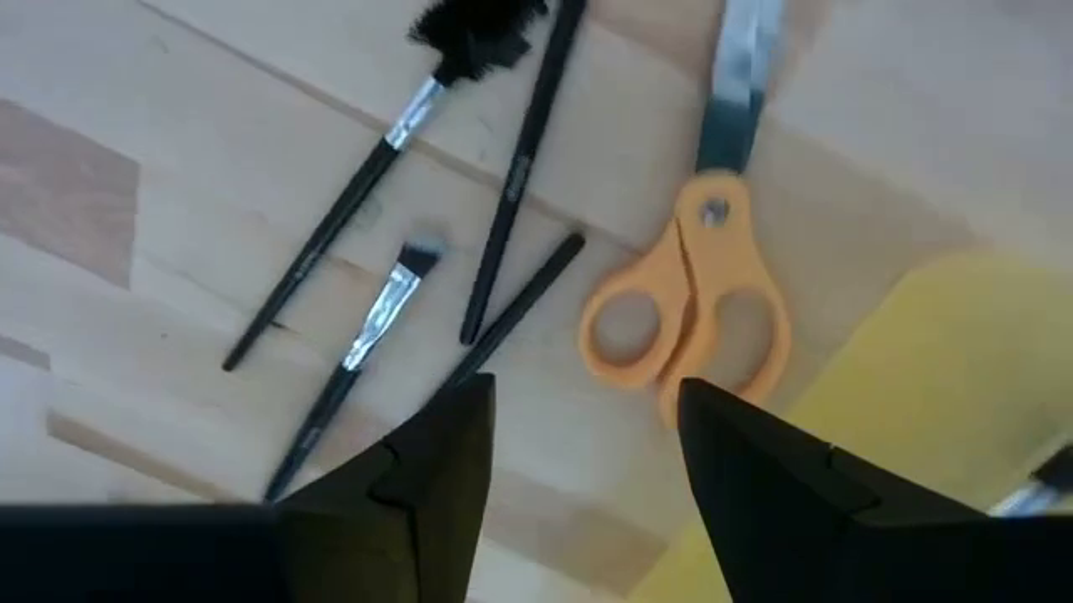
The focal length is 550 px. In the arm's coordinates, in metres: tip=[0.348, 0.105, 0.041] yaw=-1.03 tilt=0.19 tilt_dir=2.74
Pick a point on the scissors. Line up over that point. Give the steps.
Scissors: pixel (701, 265)
Where the gripper would land: (603, 290)
Offset right in the image ~ 0.025 m
Offset up in the image ~ 0.011 m
Image right, in the arm's axes = (cos(yaw), sin(yaw)) = (cos(-1.03), sin(-1.03)) = (0.515, -0.857)
Image up, in the arm's axes = (-sin(yaw), cos(yaw)) = (0.857, 0.515)
Move = offset right * image right + offset up * image up = 0.025 * (0.515, -0.857) + 0.011 * (0.857, 0.515) = (0.022, -0.016) m
Goal = tip + move = (0.348, 0.105) + (0.022, -0.016) = (0.370, 0.089) m
Length of the move = sqrt(0.022**2 + (-0.016)**2) = 0.027 m
Lined up already (within 0.02 m)? 0.027 >= 0.02, so no
